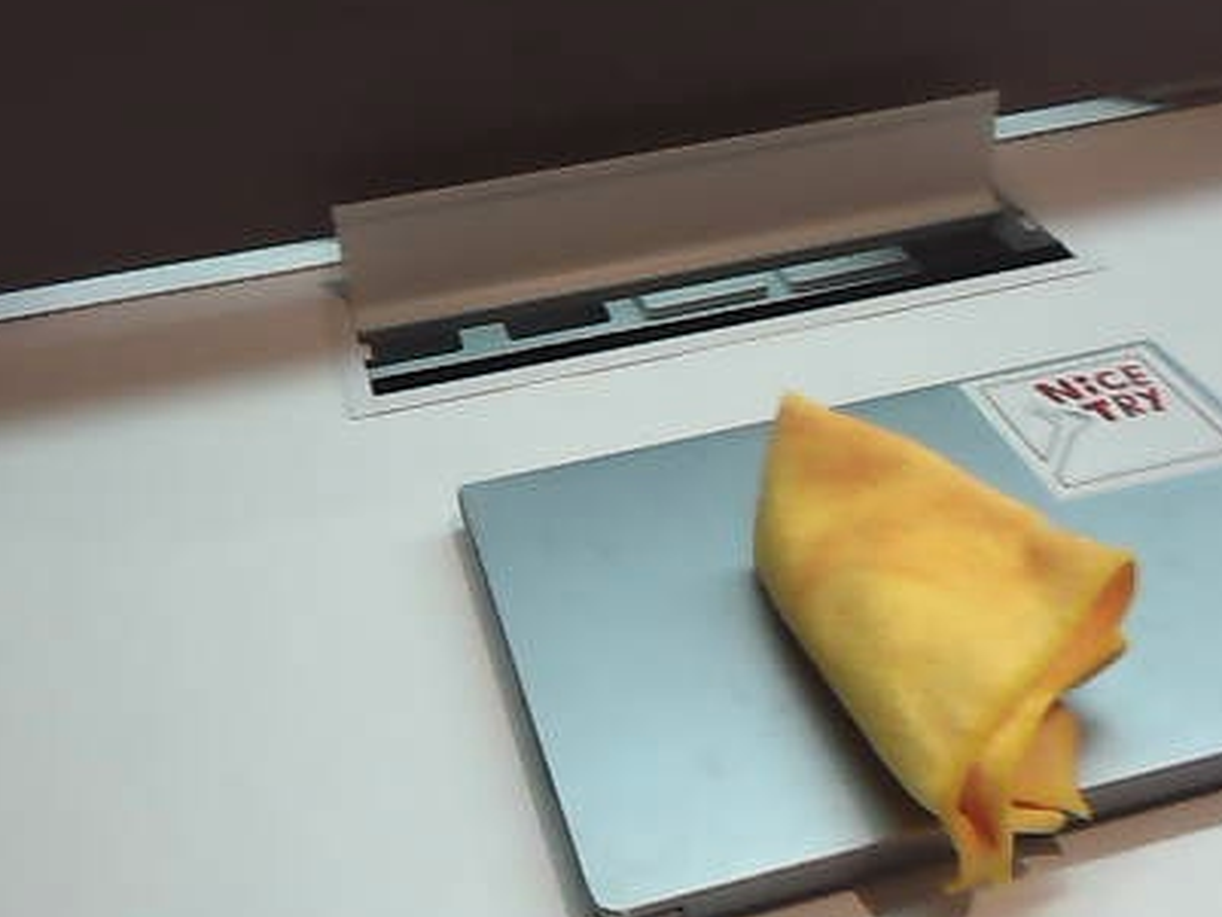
If one person said the yellow rag is left of the laptop and another said the laptop is left of the yellow rag, which claim would be right, the first claim or the second claim? Return JSON.
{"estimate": "the second claim"}

From the camera's angle, does the laptop head right if it's pushed at the yellow rag? Return JSON.
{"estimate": "yes"}

